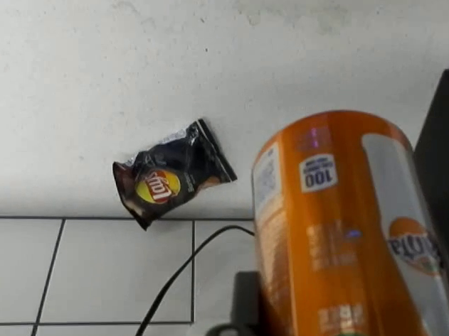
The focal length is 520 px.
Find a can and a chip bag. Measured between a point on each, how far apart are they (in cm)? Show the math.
Can: at (341, 220), depth ≈ 14.0 cm
Chip bag: at (171, 173), depth ≈ 72.3 cm
Difference in the image plane ≈ 16.6 cm
Depth difference = 72.3 - 14.0 = 58.3 cm
Straight-line distance = sqrt(difference in the image plane^2 + depth difference^2) = sqrt(16.6^2 + 58.3^2) = 60.6 cm
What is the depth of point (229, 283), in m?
0.758
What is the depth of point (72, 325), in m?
0.681
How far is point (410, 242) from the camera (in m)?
0.137
